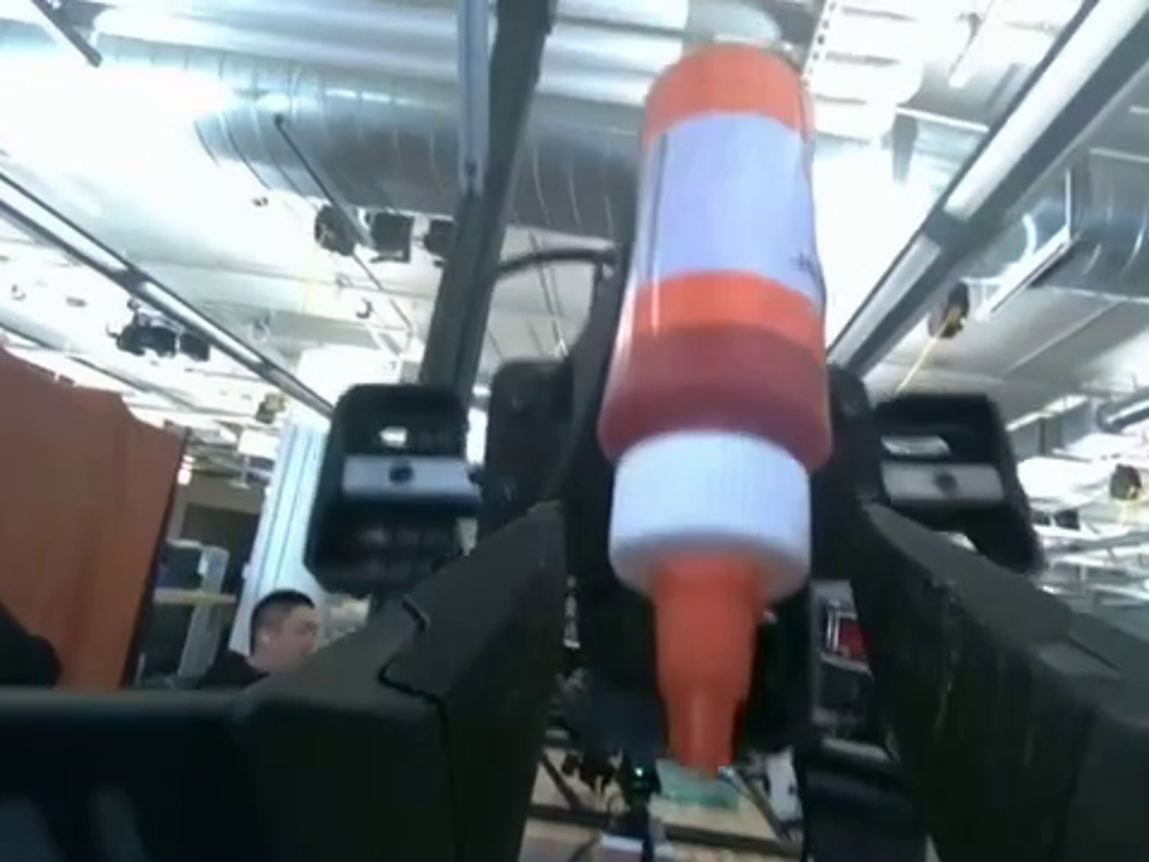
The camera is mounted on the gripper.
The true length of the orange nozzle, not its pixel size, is 2.9 cm.
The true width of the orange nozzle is 1.3 cm.
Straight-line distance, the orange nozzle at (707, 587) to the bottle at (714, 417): 2.5 cm.
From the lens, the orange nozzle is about 10.9 cm away.
